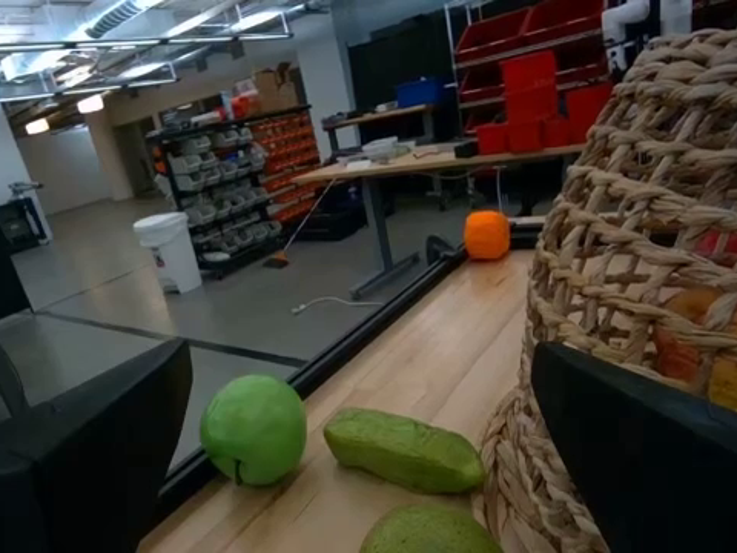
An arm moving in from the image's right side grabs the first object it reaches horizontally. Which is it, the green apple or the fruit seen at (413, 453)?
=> The fruit
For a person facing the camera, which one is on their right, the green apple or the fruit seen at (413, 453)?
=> The green apple
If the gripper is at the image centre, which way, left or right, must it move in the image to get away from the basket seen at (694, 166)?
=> Left
